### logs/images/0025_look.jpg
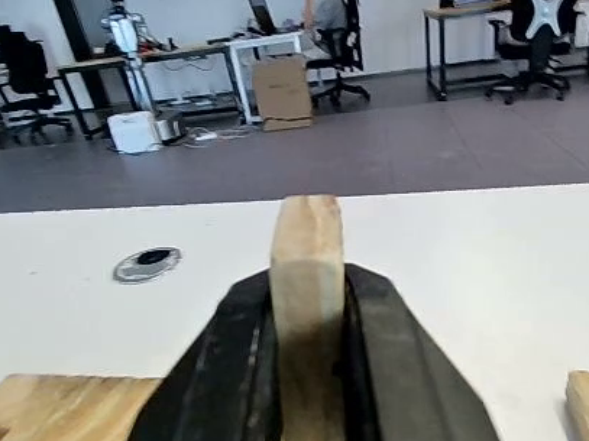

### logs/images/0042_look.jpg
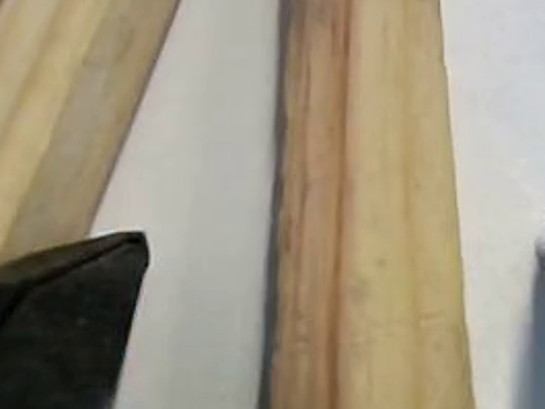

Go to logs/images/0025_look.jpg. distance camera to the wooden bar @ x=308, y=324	7 cm
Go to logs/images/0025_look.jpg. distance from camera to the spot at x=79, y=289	34 cm
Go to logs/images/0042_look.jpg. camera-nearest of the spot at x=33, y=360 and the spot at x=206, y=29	the spot at x=33, y=360
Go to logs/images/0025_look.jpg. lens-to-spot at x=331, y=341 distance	7 cm
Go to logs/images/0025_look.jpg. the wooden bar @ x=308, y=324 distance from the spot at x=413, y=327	2 cm
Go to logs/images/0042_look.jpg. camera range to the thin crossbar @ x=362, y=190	9 cm
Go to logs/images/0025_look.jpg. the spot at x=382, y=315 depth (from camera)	7 cm
